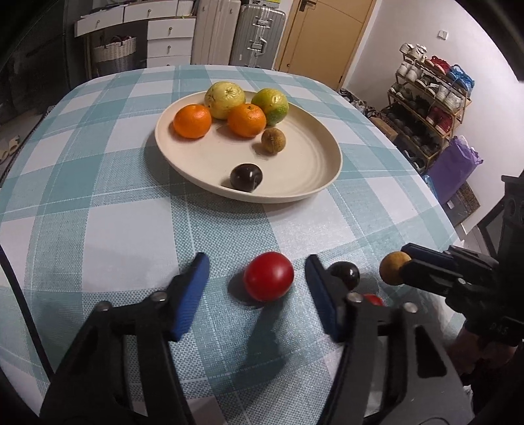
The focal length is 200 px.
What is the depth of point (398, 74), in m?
1.103
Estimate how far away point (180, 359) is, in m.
0.086
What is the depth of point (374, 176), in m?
0.246
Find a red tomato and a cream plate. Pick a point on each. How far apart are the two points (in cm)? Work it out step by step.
Red tomato: pixel (269, 281), depth ~ 10.7 cm
Cream plate: pixel (295, 163), depth ~ 21.0 cm
Difference across the image ~ 9.3 cm
Depth difference = 21.0 - 10.7 = 10.3 cm
Straight-line distance = sqrt(difference across the image**2 + depth difference**2) = sqrt(9.3**2 + 10.3**2) = 13.9 cm
